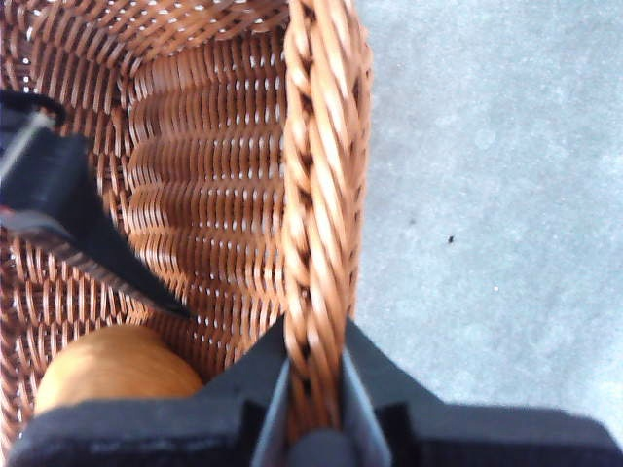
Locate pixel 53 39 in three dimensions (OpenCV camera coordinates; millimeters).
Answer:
(-125, -91, 206)

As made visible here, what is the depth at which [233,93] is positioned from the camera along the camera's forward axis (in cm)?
19.9

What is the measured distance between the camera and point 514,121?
0.24 metres

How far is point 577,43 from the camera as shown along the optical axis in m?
0.23

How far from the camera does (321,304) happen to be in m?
0.09

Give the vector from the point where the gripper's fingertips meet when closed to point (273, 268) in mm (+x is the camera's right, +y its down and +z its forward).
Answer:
(-18, -12, 41)

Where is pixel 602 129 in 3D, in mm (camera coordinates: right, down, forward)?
(143, -52, 222)

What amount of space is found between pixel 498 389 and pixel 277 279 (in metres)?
0.14

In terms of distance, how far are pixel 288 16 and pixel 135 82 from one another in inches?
3.80

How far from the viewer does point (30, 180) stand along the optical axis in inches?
5.82

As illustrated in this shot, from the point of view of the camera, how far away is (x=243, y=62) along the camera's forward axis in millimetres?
195

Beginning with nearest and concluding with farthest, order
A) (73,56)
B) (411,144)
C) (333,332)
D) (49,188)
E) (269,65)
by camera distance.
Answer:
(333,332)
(49,188)
(269,65)
(73,56)
(411,144)

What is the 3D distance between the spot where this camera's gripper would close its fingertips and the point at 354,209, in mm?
46

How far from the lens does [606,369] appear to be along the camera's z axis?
8.21 inches

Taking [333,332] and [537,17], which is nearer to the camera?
[333,332]

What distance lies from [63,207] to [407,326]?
18.2cm

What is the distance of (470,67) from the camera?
0.837ft

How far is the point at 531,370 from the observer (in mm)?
222

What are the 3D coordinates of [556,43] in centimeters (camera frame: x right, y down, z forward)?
(12.7, -10.2, 23.7)

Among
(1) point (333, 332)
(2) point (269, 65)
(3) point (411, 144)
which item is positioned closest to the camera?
(1) point (333, 332)

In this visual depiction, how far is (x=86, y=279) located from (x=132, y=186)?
5.4cm

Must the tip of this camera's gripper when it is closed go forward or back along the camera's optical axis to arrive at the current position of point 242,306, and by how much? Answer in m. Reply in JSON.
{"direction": "forward", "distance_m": 0.049}

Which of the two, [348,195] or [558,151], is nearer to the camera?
[348,195]

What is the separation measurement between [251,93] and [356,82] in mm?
107

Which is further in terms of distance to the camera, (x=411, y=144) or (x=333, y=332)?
(x=411, y=144)

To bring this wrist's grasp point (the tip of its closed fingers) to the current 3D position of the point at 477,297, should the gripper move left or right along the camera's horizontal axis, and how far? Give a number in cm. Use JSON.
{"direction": "right", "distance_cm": 8.5}

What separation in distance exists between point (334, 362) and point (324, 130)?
49 millimetres
